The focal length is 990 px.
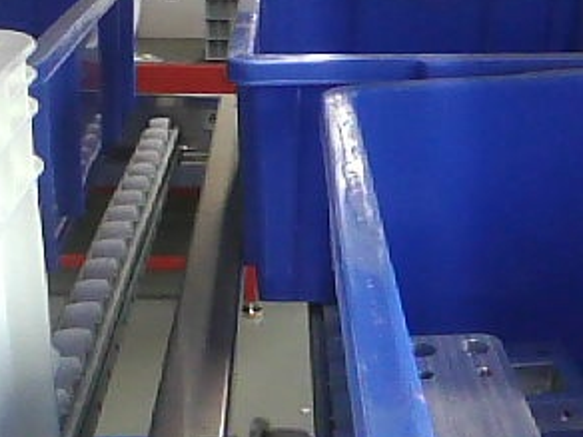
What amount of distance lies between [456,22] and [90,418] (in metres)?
0.596

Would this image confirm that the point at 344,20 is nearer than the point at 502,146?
No

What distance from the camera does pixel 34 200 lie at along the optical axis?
394 millimetres

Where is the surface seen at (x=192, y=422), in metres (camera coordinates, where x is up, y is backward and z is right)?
(-0.105, -0.502, -0.050)

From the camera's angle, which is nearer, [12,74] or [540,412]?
[12,74]

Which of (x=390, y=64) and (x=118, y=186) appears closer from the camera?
(x=390, y=64)

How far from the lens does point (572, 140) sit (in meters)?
0.570

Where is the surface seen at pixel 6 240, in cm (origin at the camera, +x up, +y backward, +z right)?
(-0.8, -36.8, -10.7)

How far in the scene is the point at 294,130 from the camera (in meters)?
0.601

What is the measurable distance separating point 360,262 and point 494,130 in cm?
25.8

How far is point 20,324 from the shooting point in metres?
0.387

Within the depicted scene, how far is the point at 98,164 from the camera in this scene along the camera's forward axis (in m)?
0.976

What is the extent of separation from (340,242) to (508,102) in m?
0.240

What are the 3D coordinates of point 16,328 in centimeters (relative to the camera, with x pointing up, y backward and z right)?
(-4.3, -38.5, -10.8)

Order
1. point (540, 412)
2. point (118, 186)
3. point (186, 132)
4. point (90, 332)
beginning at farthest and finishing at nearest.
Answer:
point (186, 132) → point (118, 186) → point (90, 332) → point (540, 412)

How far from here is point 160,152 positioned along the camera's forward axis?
3.313ft

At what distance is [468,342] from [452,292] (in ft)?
0.311

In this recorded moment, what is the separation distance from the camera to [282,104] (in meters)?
0.590

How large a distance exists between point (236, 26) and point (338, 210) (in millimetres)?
358

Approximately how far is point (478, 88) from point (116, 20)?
51.5cm

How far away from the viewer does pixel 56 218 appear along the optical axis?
759 mm

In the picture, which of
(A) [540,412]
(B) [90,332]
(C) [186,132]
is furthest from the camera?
(C) [186,132]

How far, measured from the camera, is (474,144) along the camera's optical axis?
563mm
